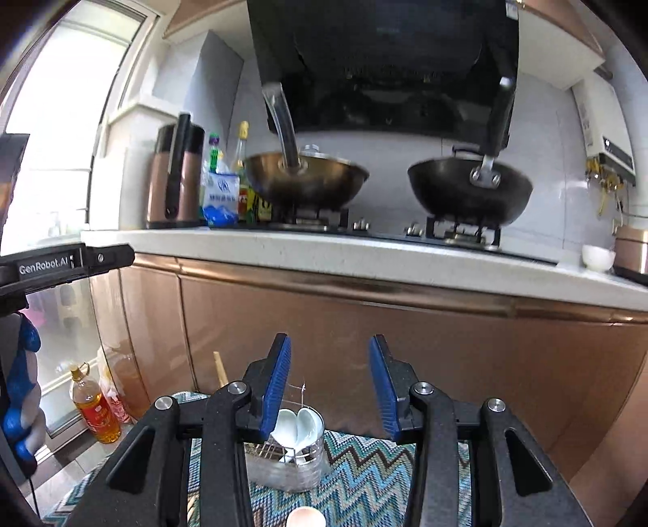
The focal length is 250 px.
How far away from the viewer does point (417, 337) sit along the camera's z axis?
1.077ft

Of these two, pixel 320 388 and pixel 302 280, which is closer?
pixel 302 280

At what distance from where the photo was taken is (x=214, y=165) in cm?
59.1

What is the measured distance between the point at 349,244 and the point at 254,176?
36.6 centimetres

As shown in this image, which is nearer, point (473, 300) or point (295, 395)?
point (473, 300)

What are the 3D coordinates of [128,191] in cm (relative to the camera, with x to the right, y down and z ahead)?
(-49.2, -20.7, 43.7)

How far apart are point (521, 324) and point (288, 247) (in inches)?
14.28

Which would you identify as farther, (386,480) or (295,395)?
(295,395)

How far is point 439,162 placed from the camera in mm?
428

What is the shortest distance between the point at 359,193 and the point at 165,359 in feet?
2.602

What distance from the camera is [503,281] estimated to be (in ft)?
0.904

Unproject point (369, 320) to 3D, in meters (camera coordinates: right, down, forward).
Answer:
(0.055, 0.061, 0.338)

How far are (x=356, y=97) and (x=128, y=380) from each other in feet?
3.957

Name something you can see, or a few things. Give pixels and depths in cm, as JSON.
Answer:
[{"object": "white spoons", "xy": [297, 425], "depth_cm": 28.2}]

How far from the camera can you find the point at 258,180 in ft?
1.798

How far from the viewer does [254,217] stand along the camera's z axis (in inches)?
32.37

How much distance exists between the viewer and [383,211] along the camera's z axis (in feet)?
2.784

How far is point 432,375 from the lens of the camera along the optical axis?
33.5 cm
